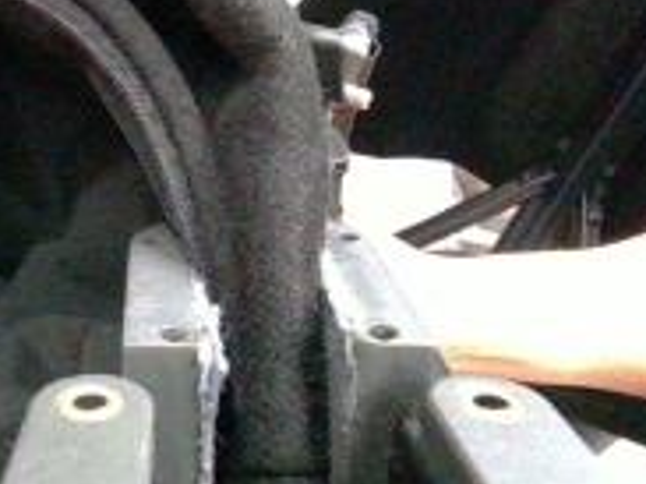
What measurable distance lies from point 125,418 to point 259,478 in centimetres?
3.0

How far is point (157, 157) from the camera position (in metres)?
0.101

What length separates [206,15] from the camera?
0.332ft

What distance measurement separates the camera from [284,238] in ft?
0.314

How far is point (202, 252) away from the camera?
0.099 meters

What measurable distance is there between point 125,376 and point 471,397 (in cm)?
3.5

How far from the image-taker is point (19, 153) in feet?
0.516

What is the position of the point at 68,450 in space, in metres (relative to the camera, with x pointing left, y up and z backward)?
(0.022, -0.018, -0.064)

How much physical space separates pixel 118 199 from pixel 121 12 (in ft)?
0.163

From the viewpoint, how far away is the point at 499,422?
7.3 centimetres

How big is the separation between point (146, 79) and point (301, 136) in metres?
0.024

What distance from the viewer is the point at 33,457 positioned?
0.063 meters

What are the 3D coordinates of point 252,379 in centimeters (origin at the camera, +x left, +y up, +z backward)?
(0.9, -1.7, -9.5)

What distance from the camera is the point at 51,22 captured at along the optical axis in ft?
0.353

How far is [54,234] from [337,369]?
0.315 ft

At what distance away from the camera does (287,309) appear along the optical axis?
0.095m

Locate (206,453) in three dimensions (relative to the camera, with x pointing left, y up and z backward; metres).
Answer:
(0.013, -0.024, -0.086)
